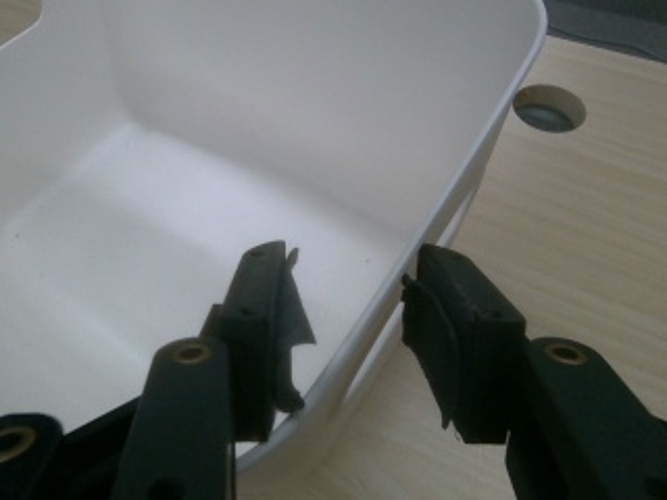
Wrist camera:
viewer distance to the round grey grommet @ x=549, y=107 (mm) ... 349
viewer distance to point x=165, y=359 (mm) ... 66
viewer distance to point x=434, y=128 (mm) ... 225
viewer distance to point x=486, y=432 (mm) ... 77
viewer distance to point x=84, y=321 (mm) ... 238
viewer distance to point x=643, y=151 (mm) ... 307
